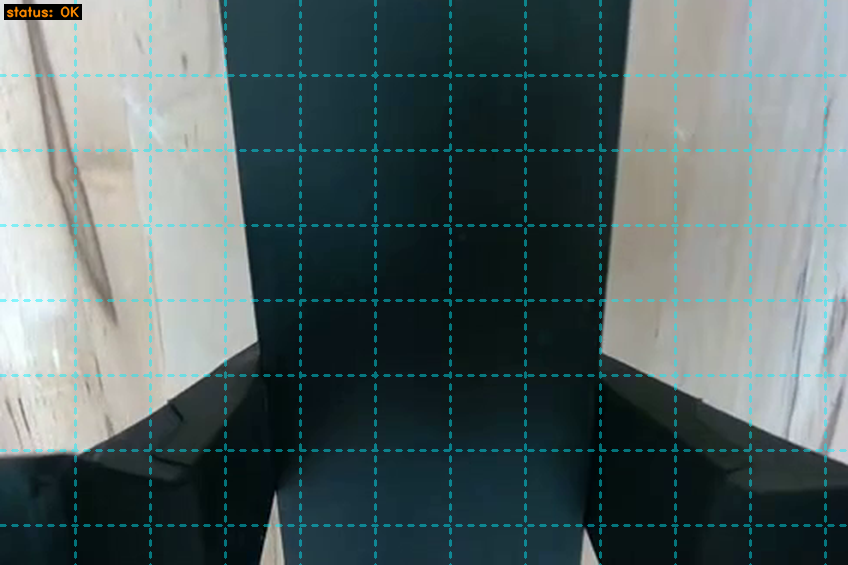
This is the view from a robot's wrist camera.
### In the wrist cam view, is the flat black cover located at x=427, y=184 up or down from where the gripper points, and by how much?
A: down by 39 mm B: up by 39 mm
B: up by 39 mm

